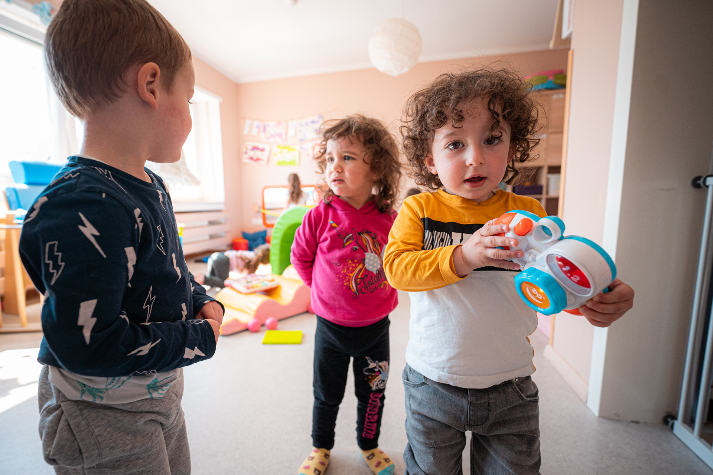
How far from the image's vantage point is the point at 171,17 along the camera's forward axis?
3.29 meters

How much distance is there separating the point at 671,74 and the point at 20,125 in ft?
12.1

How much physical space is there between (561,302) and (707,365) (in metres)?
1.04

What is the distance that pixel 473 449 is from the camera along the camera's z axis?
72cm

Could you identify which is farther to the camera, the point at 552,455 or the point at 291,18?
the point at 291,18

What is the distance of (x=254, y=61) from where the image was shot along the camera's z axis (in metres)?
4.31

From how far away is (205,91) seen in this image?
4.19 meters

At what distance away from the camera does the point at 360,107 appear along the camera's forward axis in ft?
14.3

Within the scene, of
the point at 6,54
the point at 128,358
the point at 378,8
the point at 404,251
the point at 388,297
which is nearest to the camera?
the point at 128,358

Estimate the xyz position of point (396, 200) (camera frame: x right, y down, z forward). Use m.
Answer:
(0.13, -0.12, 1.14)

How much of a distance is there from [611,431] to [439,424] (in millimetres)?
949

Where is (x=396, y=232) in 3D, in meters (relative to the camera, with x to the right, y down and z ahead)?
(0.08, -0.01, 0.72)

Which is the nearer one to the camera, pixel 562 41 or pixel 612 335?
pixel 612 335

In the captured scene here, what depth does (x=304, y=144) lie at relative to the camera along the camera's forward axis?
4.60 metres

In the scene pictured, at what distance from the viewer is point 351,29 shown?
11.6 feet

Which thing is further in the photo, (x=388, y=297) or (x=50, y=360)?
(x=388, y=297)

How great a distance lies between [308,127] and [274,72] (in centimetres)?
89

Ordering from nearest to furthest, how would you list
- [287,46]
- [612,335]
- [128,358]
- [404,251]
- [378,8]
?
[128,358] → [404,251] → [612,335] → [378,8] → [287,46]

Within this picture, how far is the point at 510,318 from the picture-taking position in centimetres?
66

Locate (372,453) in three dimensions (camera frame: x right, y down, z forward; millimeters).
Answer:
(48, 659, 1065)

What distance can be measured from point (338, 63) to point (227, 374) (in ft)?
13.0

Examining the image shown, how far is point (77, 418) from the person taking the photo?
508 millimetres

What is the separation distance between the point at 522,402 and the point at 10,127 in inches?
136
